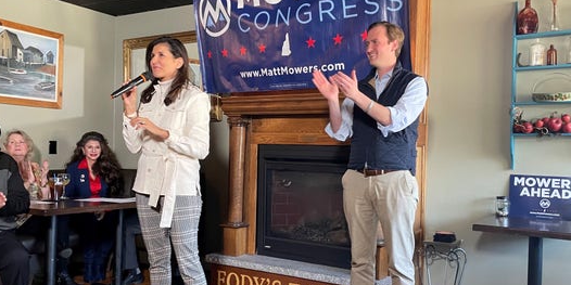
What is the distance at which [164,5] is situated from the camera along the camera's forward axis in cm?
454

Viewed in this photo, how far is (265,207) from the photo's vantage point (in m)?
3.55

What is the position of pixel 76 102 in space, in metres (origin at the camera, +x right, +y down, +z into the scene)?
(-1.84, -0.35, 4.64)

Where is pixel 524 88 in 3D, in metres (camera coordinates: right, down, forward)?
(1.33, -0.30, 2.94)

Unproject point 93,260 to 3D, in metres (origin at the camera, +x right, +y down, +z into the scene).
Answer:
(-1.38, 0.85, 3.80)

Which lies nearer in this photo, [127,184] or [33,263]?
[33,263]

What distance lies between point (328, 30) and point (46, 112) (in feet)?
8.55

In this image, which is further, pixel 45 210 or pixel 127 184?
pixel 127 184

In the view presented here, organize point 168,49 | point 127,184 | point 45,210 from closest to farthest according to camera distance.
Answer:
point 168,49, point 45,210, point 127,184

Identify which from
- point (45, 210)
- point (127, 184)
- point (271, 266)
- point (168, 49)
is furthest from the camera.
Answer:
point (127, 184)

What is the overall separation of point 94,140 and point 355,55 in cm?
199

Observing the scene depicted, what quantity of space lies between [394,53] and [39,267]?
263cm

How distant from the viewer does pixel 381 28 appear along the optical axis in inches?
91.6

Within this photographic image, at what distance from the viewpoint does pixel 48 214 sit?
9.09 feet

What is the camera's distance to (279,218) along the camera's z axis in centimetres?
353

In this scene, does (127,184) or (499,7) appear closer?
(499,7)

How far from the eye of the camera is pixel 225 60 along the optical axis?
3.58 meters

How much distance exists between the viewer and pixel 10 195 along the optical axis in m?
2.69

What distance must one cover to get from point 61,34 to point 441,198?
3.34 meters

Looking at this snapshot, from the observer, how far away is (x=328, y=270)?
10.5 feet

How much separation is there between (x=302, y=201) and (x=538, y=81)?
1.58 metres

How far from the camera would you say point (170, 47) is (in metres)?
2.23

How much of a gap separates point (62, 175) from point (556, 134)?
9.35 feet
